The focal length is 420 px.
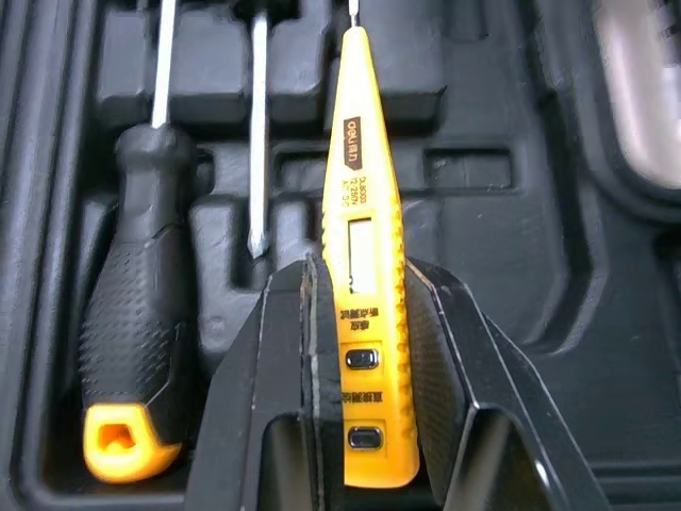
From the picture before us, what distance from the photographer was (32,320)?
0.342ft

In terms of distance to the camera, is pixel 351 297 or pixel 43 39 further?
pixel 43 39

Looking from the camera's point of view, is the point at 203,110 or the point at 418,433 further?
the point at 203,110

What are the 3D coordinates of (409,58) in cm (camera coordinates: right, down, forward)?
(2.0, -5.7, 12.0)

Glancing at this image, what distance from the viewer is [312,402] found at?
0.06 meters

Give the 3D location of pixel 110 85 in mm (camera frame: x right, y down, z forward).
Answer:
(-69, -51, 123)

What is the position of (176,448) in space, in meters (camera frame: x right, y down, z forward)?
(-0.039, 0.045, 0.097)

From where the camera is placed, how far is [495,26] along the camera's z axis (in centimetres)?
13.0

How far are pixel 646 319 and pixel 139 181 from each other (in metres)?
0.14

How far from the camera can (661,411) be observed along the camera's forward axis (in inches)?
3.86

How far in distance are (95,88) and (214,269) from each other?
7.0 centimetres

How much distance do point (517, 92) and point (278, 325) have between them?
10.6 centimetres

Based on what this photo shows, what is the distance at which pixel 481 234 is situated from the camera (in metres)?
0.12

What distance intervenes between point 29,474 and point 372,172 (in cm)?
10.3

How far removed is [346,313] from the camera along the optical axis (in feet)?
0.30

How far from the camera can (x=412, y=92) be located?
11.6 cm

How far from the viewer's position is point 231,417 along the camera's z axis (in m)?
0.06

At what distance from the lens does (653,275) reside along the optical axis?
109 mm

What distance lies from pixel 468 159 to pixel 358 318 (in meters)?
0.06

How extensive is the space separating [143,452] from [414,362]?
0.208 ft

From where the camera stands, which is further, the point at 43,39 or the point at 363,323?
the point at 43,39
